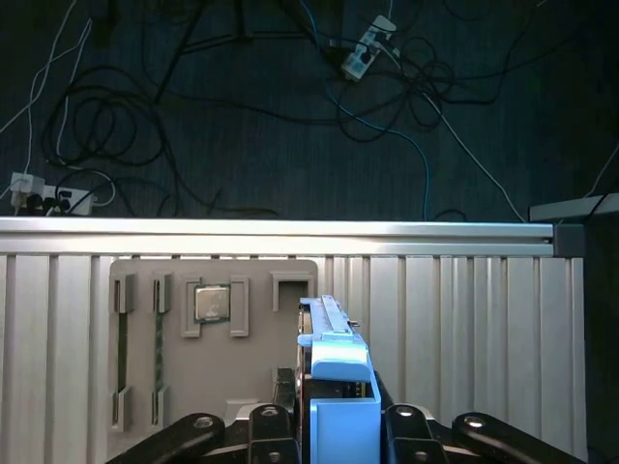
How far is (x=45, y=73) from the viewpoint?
119.3 cm

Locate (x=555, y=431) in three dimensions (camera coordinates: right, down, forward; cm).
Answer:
(27.9, 22.1, 42.9)

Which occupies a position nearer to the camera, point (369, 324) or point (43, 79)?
point (369, 324)

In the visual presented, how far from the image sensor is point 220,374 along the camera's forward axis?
384 mm

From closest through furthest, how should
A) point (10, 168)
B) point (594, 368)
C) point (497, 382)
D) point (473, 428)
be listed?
point (473, 428)
point (497, 382)
point (10, 168)
point (594, 368)

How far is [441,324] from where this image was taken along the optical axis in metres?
0.42

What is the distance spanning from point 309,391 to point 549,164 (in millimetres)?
1512

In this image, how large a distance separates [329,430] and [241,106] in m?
1.25

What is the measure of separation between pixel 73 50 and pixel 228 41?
0.49m

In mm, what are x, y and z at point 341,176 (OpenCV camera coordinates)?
(106, -200, 1263)

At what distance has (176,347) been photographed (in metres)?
0.38

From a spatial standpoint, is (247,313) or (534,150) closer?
(247,313)

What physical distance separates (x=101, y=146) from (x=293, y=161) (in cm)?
60.9

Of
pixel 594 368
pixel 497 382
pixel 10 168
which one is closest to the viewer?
pixel 497 382

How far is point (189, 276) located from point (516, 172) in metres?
1.29

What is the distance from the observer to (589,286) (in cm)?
131.6

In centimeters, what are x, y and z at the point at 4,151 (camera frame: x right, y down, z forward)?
(-94.3, -26.5, 116.8)

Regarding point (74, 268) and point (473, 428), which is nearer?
point (473, 428)

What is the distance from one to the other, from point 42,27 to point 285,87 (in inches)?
31.12

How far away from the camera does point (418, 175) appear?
1.29m

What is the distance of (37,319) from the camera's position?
376 mm

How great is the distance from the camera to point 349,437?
106mm

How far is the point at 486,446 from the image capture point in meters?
0.10
